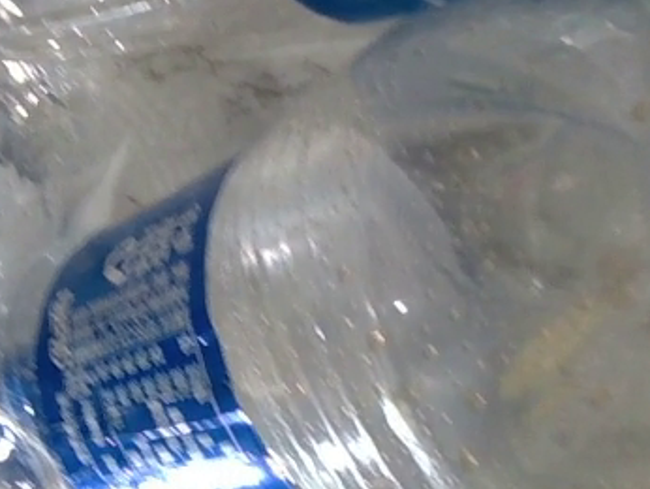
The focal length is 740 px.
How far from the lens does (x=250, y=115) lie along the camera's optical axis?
0.485 feet

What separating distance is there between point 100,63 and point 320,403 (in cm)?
11.8

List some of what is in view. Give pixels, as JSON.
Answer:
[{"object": "clear blue-labelled bottle", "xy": [344, 377]}]

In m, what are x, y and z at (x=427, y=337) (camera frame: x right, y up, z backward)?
(0.010, -0.009, -0.070)

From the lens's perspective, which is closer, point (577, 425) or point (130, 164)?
point (577, 425)

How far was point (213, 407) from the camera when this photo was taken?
0.08 m

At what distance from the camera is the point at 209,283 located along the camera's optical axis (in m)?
0.08

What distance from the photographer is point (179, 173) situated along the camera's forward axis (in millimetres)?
159

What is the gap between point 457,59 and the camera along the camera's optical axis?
0.252ft

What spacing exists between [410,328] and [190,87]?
10.0 cm

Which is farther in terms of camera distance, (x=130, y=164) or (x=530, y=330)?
(x=130, y=164)

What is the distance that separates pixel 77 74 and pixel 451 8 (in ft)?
0.38

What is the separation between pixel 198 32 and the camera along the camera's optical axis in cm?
13.9

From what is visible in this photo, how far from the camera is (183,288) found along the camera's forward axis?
0.284ft

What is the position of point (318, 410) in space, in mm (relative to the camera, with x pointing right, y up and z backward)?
(-1, -17, -77)

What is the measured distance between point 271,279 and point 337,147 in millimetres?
15

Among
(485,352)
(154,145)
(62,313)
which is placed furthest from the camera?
(154,145)

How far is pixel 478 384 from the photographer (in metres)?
0.07
